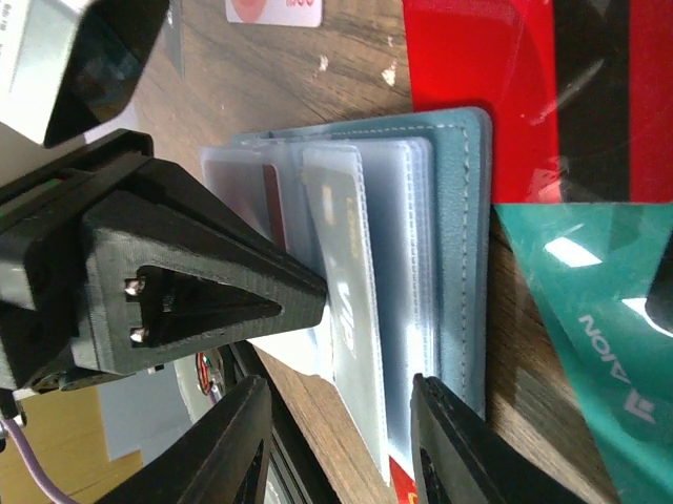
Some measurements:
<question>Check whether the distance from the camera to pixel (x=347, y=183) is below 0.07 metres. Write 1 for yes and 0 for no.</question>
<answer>0</answer>
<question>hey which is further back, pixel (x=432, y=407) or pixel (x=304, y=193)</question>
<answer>Pixel (x=304, y=193) is further away.</answer>
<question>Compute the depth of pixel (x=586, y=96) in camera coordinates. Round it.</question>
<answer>Close to 0.06 metres.</answer>
